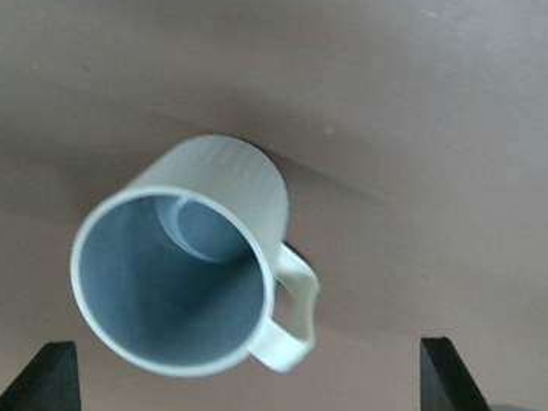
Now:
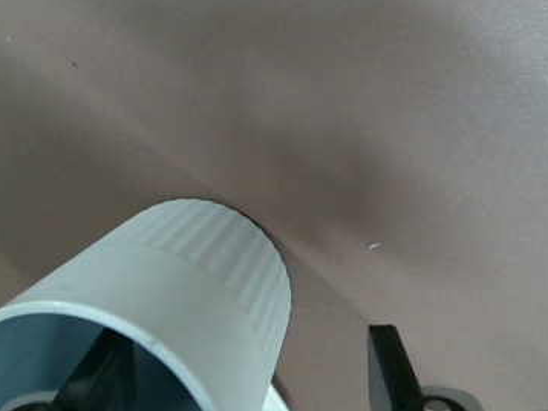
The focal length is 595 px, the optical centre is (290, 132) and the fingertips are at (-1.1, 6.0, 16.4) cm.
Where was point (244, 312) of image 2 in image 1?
[250, 184]
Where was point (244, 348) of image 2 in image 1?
[258, 206]
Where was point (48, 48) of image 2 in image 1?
[64, 64]
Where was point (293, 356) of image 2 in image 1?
[298, 227]
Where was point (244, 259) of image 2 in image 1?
[241, 158]
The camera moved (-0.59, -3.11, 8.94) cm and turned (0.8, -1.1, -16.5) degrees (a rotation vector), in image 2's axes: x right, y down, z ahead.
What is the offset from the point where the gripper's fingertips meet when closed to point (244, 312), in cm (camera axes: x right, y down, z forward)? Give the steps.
In image 1: (250, 184)
Lens distortion: small
Without the rotation = (250, 184) rotated by (-0.8, 1.1, 16.5) degrees = (247, 180)
Shift in y = 180 - 312 = -132 px
Pixels from centre = 180 - 132 = 48 px
Depth = (focal length * move down - pixels from centre * move ahead) / shift = (595 * (-3.11) - 48 * 8.94) / (-132) = (-1850.45 - 429.12) / (-132) = -2279.57 / (-132) = 17.3 cm
Right of the camera = (x - centre x) * depth / focal length = (244 - 290) * 17.3 / 595 = -1.3 cm
Down from the camera = (y - centre y) * depth / focal length = (312 - 132) * 17.3 / 595 = 5.2 cm
Offset = (right, down, depth) - fingertips = (-1.3, 5.2, 17.3) - (-1.1, 6.0, 16.4) = (-0.2, -0.8, 0.9) cm
Between the fingers? maybe
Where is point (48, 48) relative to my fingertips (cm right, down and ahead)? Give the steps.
In image 1: (64, 64)
Lens distortion: small
Without the rotation = (64, 64) rotated by (-0.8, 1.1, 16.5) degrees = (104, 14)
Shift in x = 104 - 48 = 56 px
Pixels from centre = 104 - 290 = -186 px
Depth = (focal length * move right - pixels from centre * move ahead) / shift = (595 * (-0.59) - (-186) * 8.94) / 56 = (-351.05 - (-1662.84)) / 56 = 1311.79 / 56 = 23.4 cm
Right of the camera = (x - centre x) * depth / focal length = (48 - 290) * 23.4 / 595 = -9.5 cm
Down from the camera = (y - centre y) * depth / focal length = (48 - 132) * 23.4 / 595 = -3.3 cm
Offset = (right, down, depth) - fingertips = (-9.5, -3.3, 23.4) - (-1.1, 6.0, 16.4) = (-8.4, -9.3, 7.0) cm
Between the fingers? no
